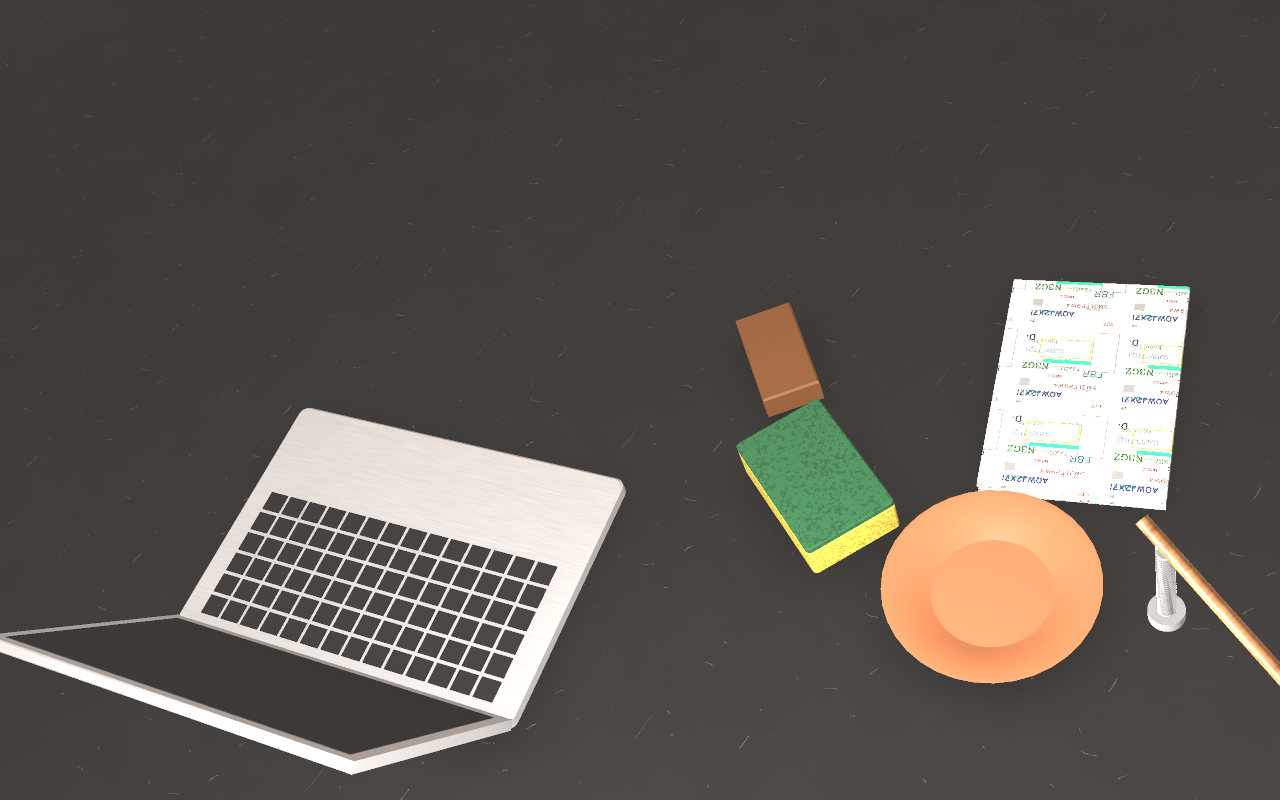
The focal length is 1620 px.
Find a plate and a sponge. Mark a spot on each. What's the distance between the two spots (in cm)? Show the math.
Plate: at (992, 586), depth ≈ 108.1 cm
Sponge: at (818, 485), depth ≈ 112.6 cm
Difference in the image plane ≈ 12.9 cm
Depth difference = 112.6 − 108.1 = 4.5 cm
Total distance = √(difference in the image plane² + depth difference²) = √(12.9² + 4.5²) = 13.7 cm
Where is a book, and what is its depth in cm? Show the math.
Pixel: (1087, 393)
Edge pixels: (996, 379), (1177, 399)
Size in the image = √((1177 − 996)² + (399 − 379)²) = 182 px
True size ≈ 12.5 cm
Distance = focal length × true size / size in the image = 1620 × 12.5 / 182 = 111.3 cm
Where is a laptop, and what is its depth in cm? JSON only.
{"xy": [363, 598], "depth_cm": 120.1}
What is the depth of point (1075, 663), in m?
1.04
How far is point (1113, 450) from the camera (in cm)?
110.9
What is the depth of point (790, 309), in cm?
123.9
